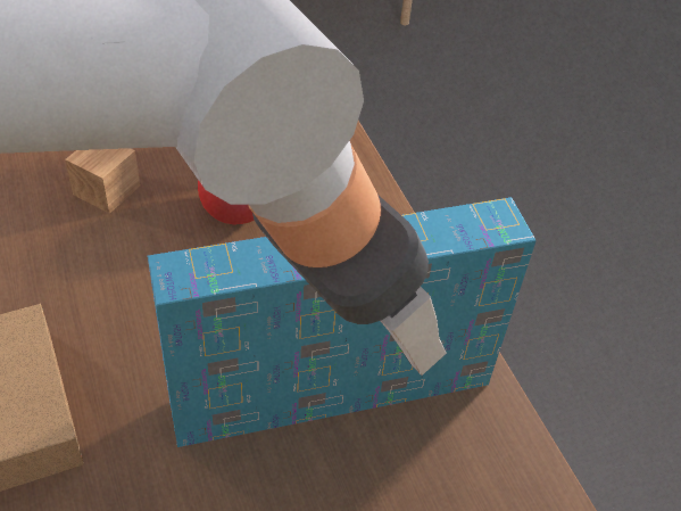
Question: What's the depth of the spot at column 622, row 392 in this frame?
[1] 0.983 m [2] 7.200 m [3] 1.909 m [4] 3.707 m
Answer: [3]

Question: Tell me the distance from the viewpoint to the cube seen at column 104, row 176.
[1] 1.484 m [2] 2.417 m [3] 0.911 m
Answer: [3]

Question: What is the distance between the spot at column 620, row 62 and the box seen at column 9, row 401, measured point to point?
[1] 1.567 m [2] 2.385 m
Answer: [2]

Question: Find the depth of the box seen at column 9, row 401.
[1] 0.395 m [2] 0.734 m
Answer: [2]

Question: How far from the cube seen at column 104, row 176 is the spot at column 574, row 154?
[1] 6.634 m [2] 1.755 m [3] 3.412 m [4] 12.899 m
Answer: [2]

Question: please estimate depth for the spot at column 620, row 62
[1] 2.715 m [2] 0.781 m [3] 1.456 m
Answer: [1]

